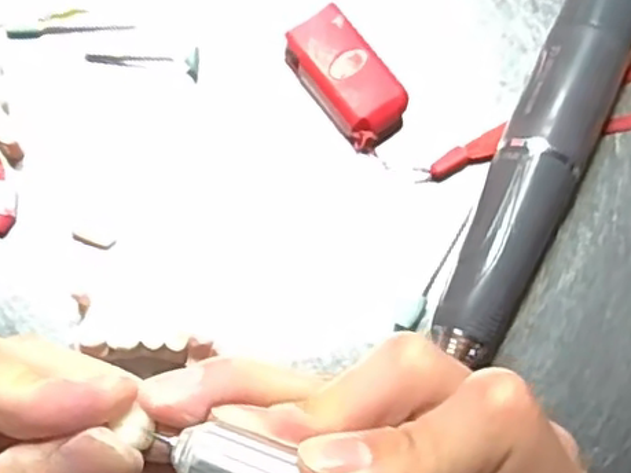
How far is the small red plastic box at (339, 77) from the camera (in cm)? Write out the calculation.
Opposite edges: (299, 23), (391, 135)
Physical size ≈ 4.9 cm
Apparent size = √((391 − 299)² + (135 − 23)²) = 145 px
Focal length ≈ 790 px
Distance from the camera = focal length × physical size / apparent size = 790 × 4.9 / 145 = 26.7 cm
